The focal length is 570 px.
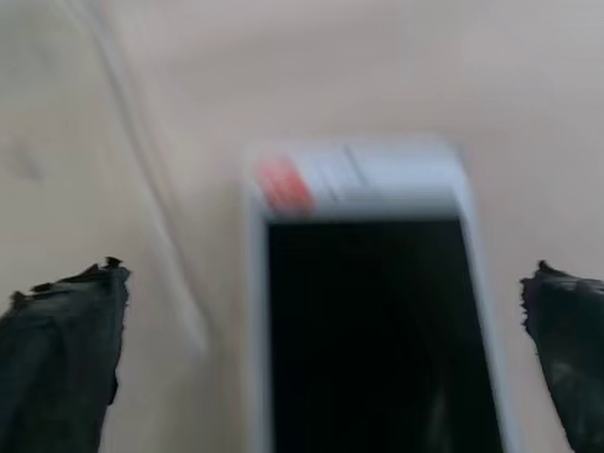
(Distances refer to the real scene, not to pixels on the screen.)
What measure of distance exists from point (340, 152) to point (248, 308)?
5.0cm

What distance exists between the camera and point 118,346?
90mm

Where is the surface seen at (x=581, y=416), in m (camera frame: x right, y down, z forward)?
(0.039, 0.026, 0.079)

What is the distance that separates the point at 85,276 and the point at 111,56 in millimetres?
99

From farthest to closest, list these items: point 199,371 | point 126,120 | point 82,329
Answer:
point 126,120
point 199,371
point 82,329

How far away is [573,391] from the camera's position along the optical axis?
0.082 m

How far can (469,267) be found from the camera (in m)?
0.141

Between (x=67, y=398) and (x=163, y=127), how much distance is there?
0.342 ft

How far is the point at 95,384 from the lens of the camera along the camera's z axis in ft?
0.239

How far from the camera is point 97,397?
0.073 meters

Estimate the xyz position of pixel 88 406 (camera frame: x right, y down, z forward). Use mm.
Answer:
(-27, 23, 71)

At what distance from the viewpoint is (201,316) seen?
132 millimetres

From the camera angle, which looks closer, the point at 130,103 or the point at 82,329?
the point at 82,329

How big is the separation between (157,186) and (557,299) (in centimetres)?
10.1

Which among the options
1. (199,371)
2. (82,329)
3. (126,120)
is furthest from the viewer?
(126,120)

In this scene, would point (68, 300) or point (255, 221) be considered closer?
point (68, 300)

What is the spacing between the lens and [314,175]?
15.2cm

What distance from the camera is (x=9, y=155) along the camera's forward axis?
0.152 metres

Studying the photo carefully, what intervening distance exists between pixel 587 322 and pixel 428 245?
0.208 ft

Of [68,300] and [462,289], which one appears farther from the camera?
[462,289]

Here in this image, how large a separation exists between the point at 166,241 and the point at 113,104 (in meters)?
0.048

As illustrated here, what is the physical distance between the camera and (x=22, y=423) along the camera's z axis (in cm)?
5.9

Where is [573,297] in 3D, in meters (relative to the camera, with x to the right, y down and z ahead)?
(0.041, 0.011, 0.087)
